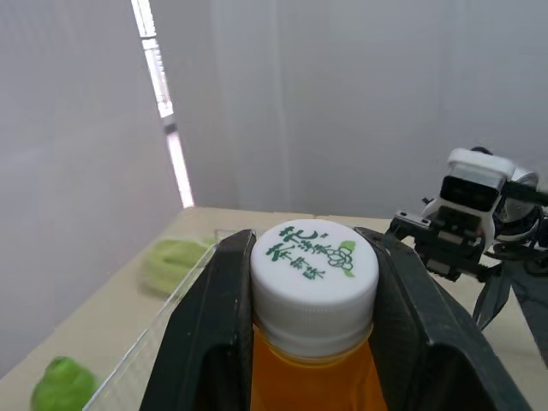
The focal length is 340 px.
depth of the point at (259,330) (centimeters): 8.0
the point at (258,269) depth from viewpoint (centimeters): 7.6
camera depth of the point at (488,233) (centimeters): 25.9
distance between the point at (259,330) and the point at (480,273) (centimeters): 27.3
